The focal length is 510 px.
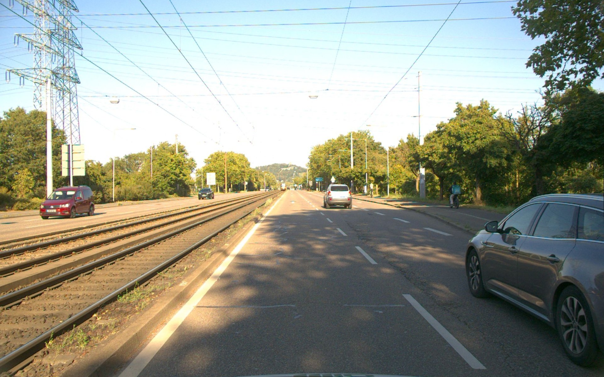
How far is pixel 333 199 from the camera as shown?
3484 cm

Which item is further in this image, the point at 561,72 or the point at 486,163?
the point at 486,163

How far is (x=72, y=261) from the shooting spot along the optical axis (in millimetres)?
11394

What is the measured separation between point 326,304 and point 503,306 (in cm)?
226

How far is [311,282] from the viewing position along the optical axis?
8452 mm

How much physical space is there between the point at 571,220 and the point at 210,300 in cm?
464

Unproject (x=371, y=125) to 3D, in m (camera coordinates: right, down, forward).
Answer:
(8.02, -7.04, 62.65)

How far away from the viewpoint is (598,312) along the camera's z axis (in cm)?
420

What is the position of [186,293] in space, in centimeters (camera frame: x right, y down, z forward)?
(-167, 142, 701)

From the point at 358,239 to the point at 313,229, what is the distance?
399 cm

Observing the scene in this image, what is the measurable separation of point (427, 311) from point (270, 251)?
6.44m

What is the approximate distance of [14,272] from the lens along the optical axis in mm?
10102

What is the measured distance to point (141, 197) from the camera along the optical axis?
71.4m

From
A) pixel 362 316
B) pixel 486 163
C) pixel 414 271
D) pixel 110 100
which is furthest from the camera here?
pixel 110 100

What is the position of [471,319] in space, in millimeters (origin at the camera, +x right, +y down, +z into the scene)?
(1973, 1536, 6110)

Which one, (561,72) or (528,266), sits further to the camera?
(561,72)

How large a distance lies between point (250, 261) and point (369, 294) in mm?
3871

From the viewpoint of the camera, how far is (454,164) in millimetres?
38715

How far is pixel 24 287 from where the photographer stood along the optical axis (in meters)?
8.56

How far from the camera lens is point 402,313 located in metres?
6.43

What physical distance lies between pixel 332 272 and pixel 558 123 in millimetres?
14959

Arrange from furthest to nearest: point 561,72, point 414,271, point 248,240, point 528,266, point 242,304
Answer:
1. point 248,240
2. point 561,72
3. point 414,271
4. point 242,304
5. point 528,266

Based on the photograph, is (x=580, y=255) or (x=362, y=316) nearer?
(x=580, y=255)
